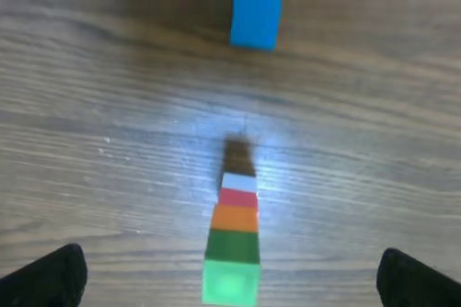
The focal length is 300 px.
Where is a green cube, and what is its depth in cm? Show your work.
Location: (229, 277)
Endpoints: (202, 281), (258, 286)
Size in pixels = √((258 − 202)² + (286 − 281)²) = 56 px
Physical size ≈ 2.6 cm
Distance from the camera = focal length × physical size / size in pixels = 300 × 2.6 / 56 = 13.9 cm
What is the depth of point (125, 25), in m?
0.195
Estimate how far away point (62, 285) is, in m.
0.085
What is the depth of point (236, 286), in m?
0.139
